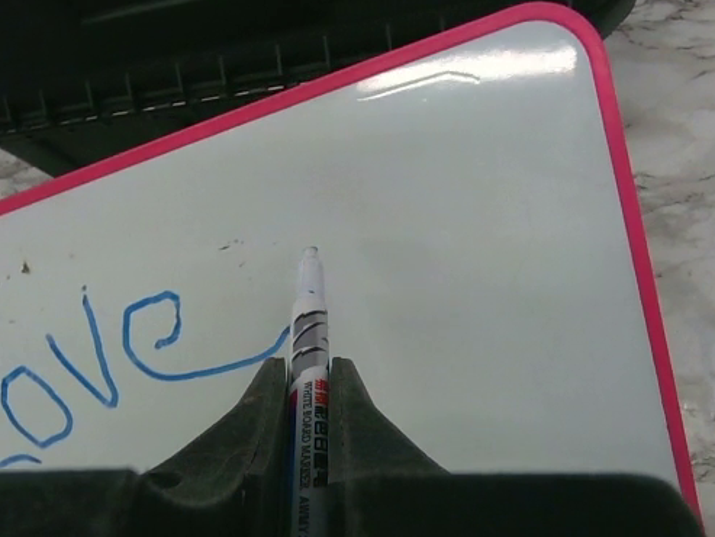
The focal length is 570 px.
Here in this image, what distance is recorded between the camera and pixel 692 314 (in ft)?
1.040

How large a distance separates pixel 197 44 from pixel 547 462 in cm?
25.5

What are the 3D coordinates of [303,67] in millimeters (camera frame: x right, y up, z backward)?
(-27, 99, -286)

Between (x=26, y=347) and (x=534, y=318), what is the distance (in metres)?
0.213

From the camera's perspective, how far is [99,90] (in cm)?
31.0

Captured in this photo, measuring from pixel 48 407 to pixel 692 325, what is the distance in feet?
1.083

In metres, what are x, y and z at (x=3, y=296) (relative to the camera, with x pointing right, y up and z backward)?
(-0.151, -0.012, -0.235)

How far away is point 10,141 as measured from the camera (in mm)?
337

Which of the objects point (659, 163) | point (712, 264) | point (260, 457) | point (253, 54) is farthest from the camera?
point (659, 163)

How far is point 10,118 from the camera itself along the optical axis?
321 mm

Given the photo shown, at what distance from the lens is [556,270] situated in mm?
220

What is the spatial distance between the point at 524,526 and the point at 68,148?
418mm

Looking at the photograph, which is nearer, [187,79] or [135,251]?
[135,251]

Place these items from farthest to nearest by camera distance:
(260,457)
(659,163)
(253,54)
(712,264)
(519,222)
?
(659,163) > (712,264) > (253,54) > (519,222) > (260,457)

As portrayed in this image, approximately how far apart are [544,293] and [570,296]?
0.010 m

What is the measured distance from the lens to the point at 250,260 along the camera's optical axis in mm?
227

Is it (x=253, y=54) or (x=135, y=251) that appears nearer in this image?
(x=135, y=251)

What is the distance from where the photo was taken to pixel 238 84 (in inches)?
11.66

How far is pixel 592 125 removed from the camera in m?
0.210

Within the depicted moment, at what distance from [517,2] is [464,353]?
15.7 centimetres

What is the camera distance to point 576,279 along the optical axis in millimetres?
221

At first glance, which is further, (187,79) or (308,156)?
(187,79)

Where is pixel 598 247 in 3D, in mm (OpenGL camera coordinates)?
(91, 8, -218)
